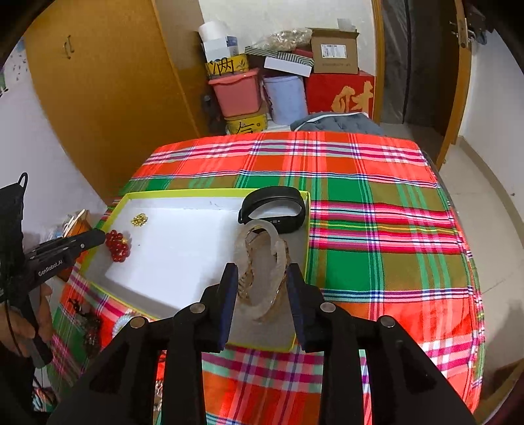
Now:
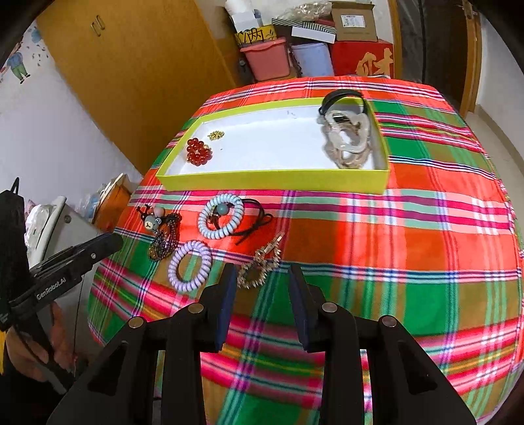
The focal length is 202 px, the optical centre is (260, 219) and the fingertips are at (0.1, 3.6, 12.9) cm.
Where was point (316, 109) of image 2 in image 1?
[239, 208]
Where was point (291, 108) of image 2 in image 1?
[214, 198]
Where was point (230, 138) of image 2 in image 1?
[152, 227]
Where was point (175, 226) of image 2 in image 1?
[97, 330]
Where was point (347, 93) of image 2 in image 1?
[276, 197]
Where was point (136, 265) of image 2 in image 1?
[75, 350]
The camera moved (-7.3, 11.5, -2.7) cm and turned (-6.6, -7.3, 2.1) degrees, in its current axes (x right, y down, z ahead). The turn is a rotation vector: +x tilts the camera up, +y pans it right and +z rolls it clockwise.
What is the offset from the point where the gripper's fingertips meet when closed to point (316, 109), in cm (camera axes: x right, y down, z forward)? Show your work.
In image 1: (239, 208)
Lens distortion: too large to triangulate
Depth by eye: about 25.7 cm
Right of the camera: about 8.2 cm
Down from the camera: about -16.2 cm
Offset = (right, down, depth) - fingertips = (8.2, -16.2, 25.7) - (0.1, 3.6, 12.9) = (8.1, -19.8, 12.8) cm
Between the fingers? no
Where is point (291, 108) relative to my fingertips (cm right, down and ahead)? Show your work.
In image 1: (214, 198)
Lens distortion: too large to triangulate
Depth by eye: about 26.8 cm
Right of the camera: about 4.6 cm
Down from the camera: about -16.7 cm
Offset = (right, down, depth) - fingertips = (4.6, -16.7, 26.8) - (0.1, 3.6, 12.9) = (4.5, -20.3, 13.9) cm
Between the fingers? no
